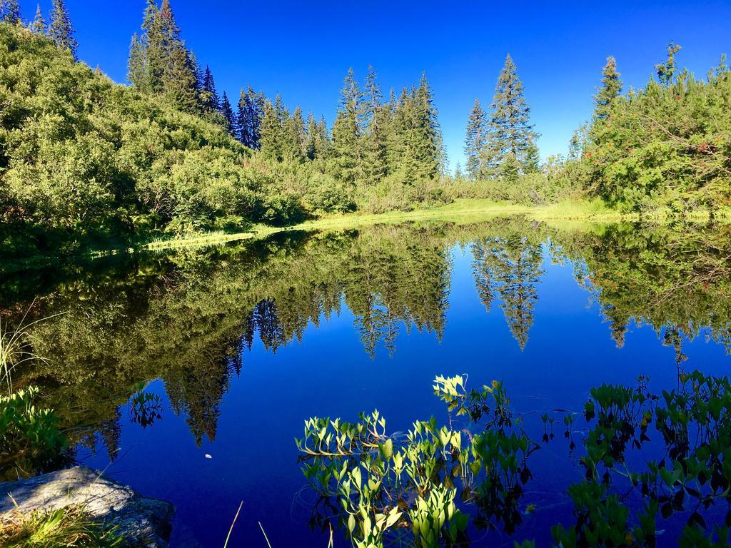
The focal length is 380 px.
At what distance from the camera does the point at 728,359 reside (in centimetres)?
637

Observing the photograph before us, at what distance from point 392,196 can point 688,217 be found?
136ft

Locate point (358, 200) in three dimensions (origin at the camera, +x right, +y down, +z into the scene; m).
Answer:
(-1.14, -12.42, 63.34)

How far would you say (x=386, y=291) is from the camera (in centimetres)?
1347

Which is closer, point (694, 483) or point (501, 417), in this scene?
point (694, 483)

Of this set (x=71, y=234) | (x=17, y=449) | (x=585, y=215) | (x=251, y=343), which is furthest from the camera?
(x=585, y=215)

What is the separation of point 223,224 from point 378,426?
3994cm

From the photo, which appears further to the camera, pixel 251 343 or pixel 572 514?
pixel 251 343

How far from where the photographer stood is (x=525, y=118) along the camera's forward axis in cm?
7338

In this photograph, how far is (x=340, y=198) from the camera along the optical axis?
59.2m

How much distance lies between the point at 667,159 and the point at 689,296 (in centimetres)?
1992

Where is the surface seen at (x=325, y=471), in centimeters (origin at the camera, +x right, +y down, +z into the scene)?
(-44, 214, 408)

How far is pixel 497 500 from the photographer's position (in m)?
3.79

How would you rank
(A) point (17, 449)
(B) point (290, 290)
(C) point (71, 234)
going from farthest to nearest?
(C) point (71, 234) > (B) point (290, 290) > (A) point (17, 449)

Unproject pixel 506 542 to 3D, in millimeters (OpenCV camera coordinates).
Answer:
(1224, 2333, 3271)

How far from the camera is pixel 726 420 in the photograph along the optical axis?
422 cm

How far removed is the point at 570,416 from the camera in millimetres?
4867

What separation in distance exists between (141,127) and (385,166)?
43.7m

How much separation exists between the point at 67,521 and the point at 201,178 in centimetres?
4214

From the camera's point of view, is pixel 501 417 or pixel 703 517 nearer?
pixel 703 517

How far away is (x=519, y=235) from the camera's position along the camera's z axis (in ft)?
83.4

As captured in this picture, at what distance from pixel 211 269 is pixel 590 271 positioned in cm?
1751

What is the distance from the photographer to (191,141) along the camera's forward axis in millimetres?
55750
